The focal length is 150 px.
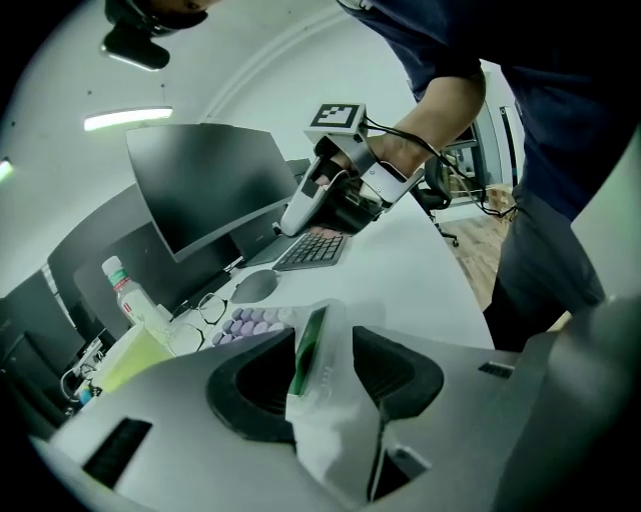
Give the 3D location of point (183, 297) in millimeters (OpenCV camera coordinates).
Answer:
(-386, 122, 327)

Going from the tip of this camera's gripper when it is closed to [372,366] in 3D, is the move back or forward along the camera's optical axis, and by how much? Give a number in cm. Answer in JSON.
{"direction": "back", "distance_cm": 3.8}

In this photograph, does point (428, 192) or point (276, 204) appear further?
point (428, 192)

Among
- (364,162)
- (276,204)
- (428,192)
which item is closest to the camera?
(364,162)

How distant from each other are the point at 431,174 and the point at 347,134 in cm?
139.5

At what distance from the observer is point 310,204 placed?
0.17 metres

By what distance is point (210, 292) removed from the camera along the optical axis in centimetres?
33.7

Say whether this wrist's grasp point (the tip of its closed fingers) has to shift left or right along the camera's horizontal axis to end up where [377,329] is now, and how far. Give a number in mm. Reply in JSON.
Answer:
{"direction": "right", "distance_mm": 39}

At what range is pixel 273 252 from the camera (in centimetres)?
42.1

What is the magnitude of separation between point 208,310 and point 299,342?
0.914ft

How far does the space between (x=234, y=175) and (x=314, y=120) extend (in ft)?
1.02

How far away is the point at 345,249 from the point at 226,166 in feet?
1.25

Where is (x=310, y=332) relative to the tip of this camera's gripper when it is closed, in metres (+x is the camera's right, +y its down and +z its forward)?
(-0.016, 0.008, 0.000)

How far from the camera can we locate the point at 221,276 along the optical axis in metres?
0.37

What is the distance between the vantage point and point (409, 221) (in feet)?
0.87

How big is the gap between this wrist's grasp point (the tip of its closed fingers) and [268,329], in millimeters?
61

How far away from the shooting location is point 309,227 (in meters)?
0.21

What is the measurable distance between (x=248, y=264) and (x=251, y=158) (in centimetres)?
34.1

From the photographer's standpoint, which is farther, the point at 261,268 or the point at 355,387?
the point at 261,268

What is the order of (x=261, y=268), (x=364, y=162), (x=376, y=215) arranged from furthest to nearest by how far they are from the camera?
(x=261, y=268) > (x=376, y=215) > (x=364, y=162)

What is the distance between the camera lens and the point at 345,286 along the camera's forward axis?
0.18 m

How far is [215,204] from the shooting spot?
0.30 m

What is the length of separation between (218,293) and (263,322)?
0.29 m

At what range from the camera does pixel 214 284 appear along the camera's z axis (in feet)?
1.14

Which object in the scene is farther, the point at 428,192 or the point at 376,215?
the point at 428,192

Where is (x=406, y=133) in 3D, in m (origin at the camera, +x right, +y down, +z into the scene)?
(0.101, -0.145, 0.138)

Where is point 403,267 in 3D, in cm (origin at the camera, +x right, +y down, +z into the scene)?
(9.8, 1.6, 16.9)
